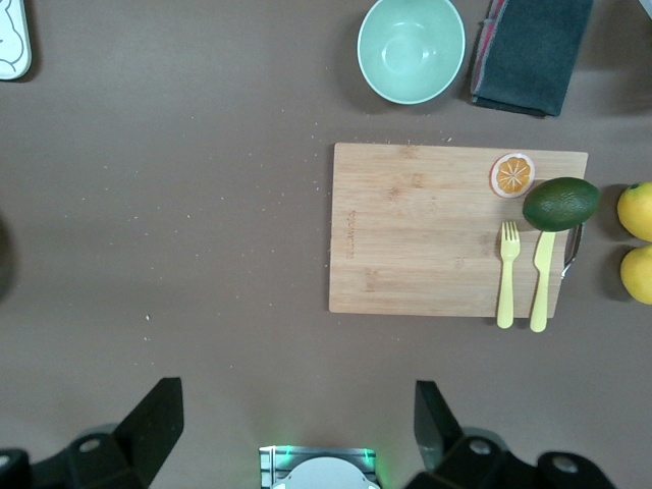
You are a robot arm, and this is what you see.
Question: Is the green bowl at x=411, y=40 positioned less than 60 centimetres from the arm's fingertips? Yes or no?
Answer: Yes

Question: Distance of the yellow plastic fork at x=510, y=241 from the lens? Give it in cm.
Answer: 52.4 centimetres

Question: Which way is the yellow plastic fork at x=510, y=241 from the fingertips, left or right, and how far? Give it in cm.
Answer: 25.8 centimetres right

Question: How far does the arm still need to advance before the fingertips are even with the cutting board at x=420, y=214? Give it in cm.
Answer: 37.1 centimetres

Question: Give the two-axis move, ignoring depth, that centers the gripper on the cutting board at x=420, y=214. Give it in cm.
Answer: 13.7 centimetres right, then 6.0 centimetres up

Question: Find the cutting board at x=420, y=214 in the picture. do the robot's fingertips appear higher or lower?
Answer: Lower

